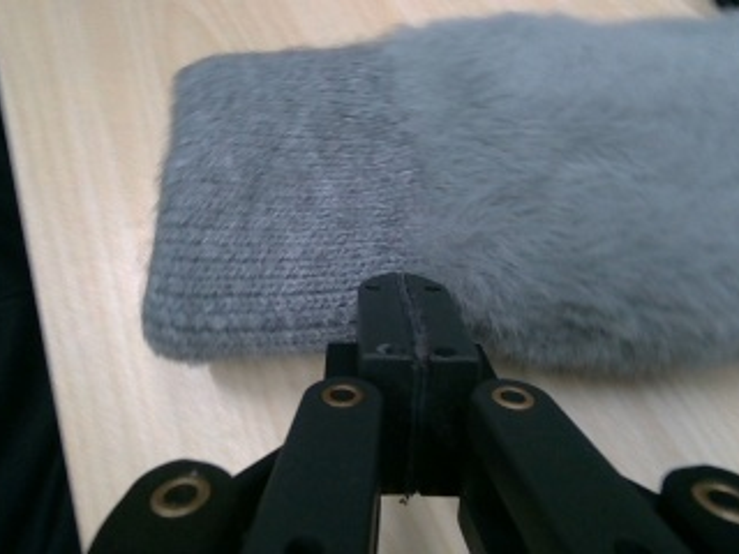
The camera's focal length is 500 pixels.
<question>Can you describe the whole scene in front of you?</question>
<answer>A soft grey item with a ribbed knitted cuff and a fluffy, furry section lies across a light wood-grain surface. My black gripper, with brass-coloured rings at its joints, reaches in from the bottom of the view. Something dark shows beyond the surface's edge on the left.</answer>
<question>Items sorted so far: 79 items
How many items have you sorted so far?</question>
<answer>I have sorted 79 items so far.</answer>
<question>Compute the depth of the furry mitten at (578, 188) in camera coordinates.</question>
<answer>15.1 centimetres.</answer>
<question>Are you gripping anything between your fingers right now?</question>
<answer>No, my fingers are closed together with nothing visible held between them.</answer>
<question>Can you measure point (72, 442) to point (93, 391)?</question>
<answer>1.5 centimetres.</answer>
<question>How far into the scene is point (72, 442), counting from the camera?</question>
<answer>14.4 centimetres.</answer>
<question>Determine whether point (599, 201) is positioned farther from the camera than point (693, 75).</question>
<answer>No.</answer>
